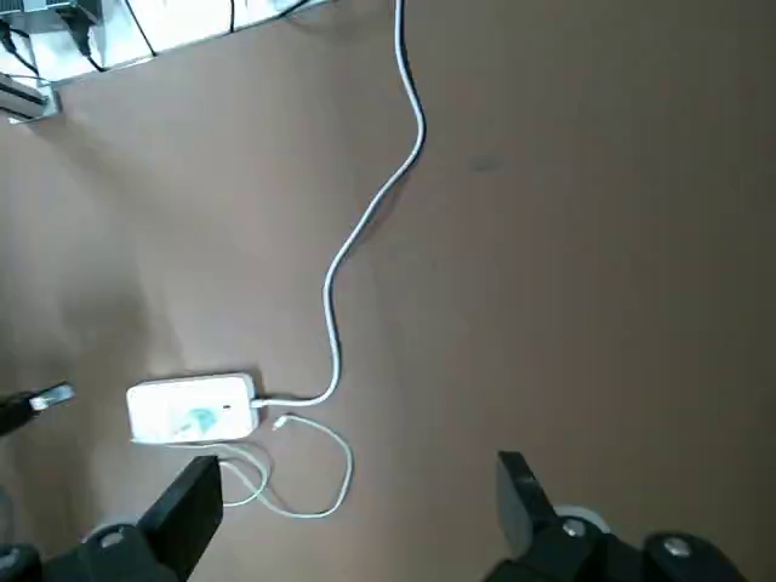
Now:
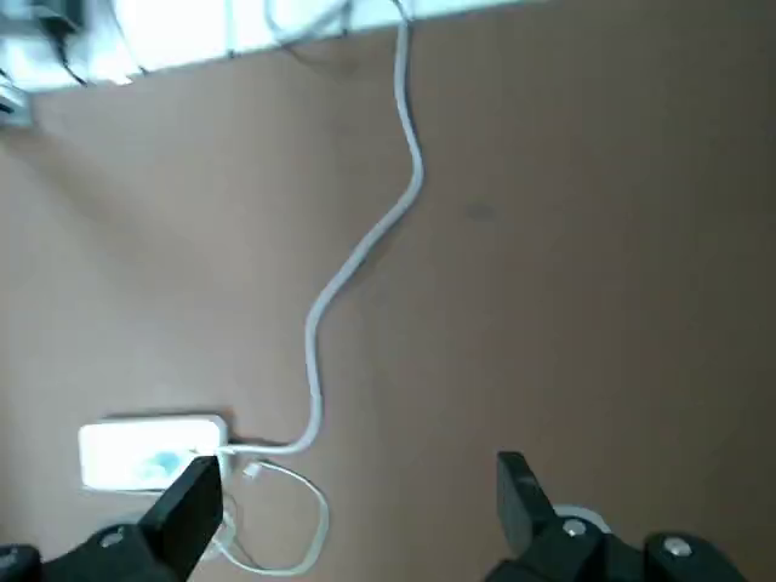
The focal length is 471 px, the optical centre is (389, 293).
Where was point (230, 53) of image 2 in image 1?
[231, 27]
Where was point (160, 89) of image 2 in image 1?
[172, 68]
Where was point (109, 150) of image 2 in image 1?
[131, 132]
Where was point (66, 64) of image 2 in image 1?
[87, 54]
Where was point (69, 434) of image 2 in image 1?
[119, 394]
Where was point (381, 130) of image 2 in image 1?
[382, 90]
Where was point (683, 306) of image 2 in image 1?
[695, 245]
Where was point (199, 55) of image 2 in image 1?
[205, 32]
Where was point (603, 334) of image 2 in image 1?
[613, 278]
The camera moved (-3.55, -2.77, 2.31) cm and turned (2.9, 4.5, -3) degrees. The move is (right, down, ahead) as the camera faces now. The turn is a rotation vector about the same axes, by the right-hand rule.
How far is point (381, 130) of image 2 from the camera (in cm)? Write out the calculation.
Match in image 1: (382, 90)
Lens distortion: small
With the camera's turn undone = (382, 90) rotated by (-2.9, -4.5, 3) degrees = (355, 116)
Disparity in x = 355 − 381 = -26 px
Pixels from centre = 355 − 389 = -34 px
Depth = (focal length × move right − pixels from centre × move ahead) / disparity = (471 × (-3.55) − (-34) × 2.31) / (-26) = (-1672.05 − (-78.54)) / (-26) = -1593.51 / (-26) = 61.3 cm
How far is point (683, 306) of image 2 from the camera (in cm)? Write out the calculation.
Match in image 1: (695, 245)
Lens distortion: small
With the camera's turn undone = (695, 245) rotated by (-2.9, -4.5, 3) degrees = (645, 285)
Disparity in x = 645 − 683 = -38 px
Pixels from centre = 645 − 389 = 256 px
Depth = (focal length × move right − pixels from centre × move ahead) / disparity = (471 × (-3.55) − 256 × 2.31) / (-38) = (-1672.05 − 591.36) / (-38) = -2263.41 / (-38) = 59.6 cm
